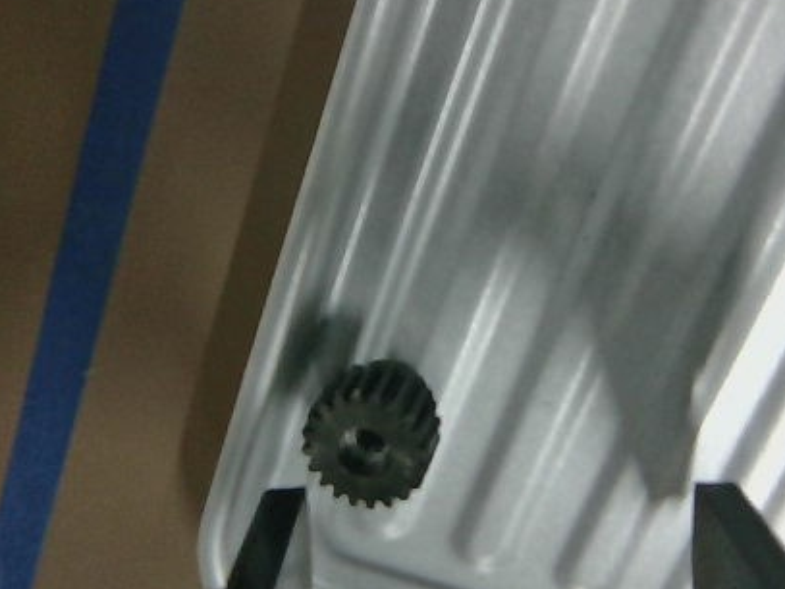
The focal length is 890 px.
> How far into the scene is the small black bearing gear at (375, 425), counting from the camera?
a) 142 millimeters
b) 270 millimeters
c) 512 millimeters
a)
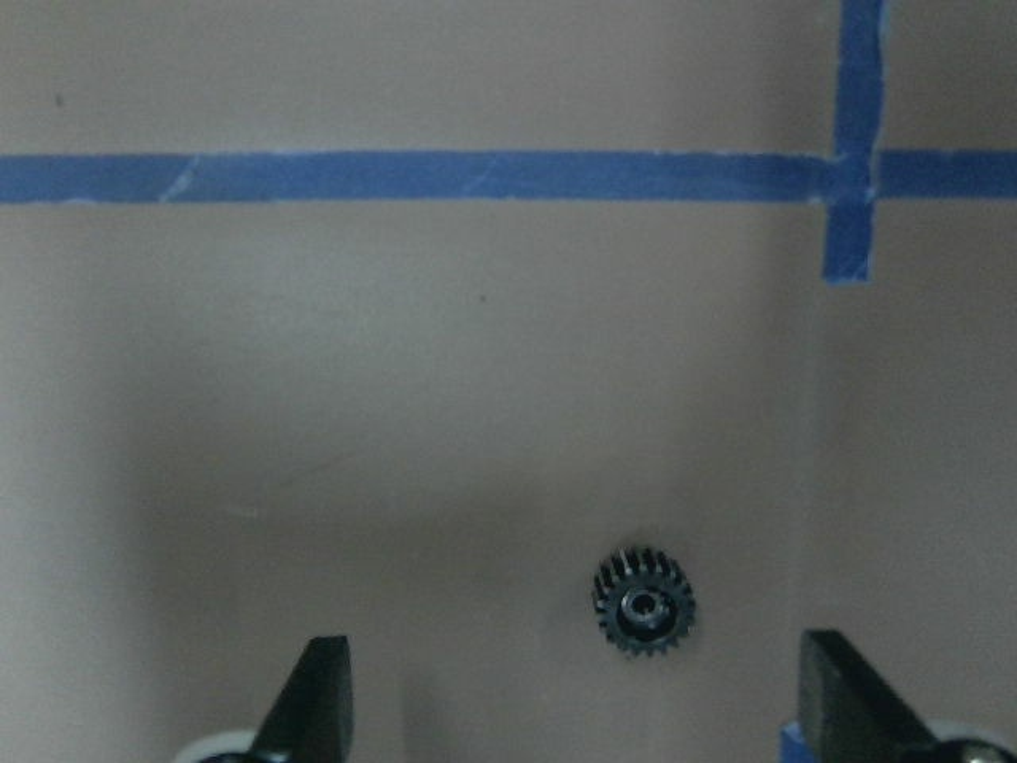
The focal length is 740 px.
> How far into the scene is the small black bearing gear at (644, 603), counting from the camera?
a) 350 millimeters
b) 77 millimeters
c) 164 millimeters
c)
